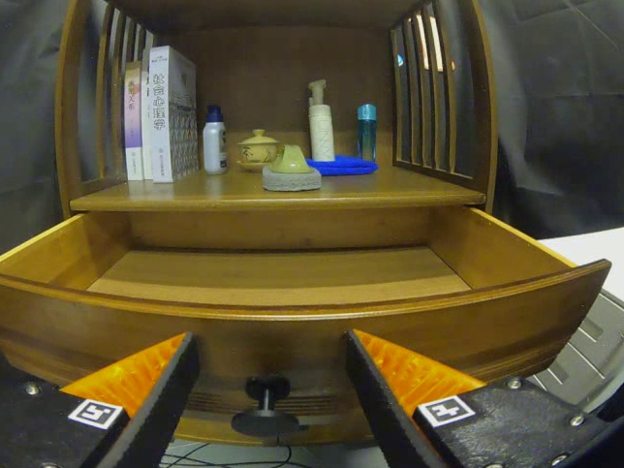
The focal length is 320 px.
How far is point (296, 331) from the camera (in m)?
0.15
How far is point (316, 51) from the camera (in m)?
0.62
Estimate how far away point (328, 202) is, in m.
0.35
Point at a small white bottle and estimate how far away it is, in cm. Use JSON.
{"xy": [215, 130], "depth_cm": 54.0}
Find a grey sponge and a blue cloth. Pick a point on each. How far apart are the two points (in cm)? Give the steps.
Grey sponge: pixel (280, 180), depth ≈ 39.6 cm
Blue cloth: pixel (344, 166), depth ≈ 52.3 cm
Gap in the image plane ≈ 12.0 cm
Depth gap = 52.3 - 39.6 = 12.7 cm
Straight-line distance = sqrt(gap in the image plane^2 + depth gap^2) = sqrt(12.0^2 + 12.7^2) = 17.5 cm
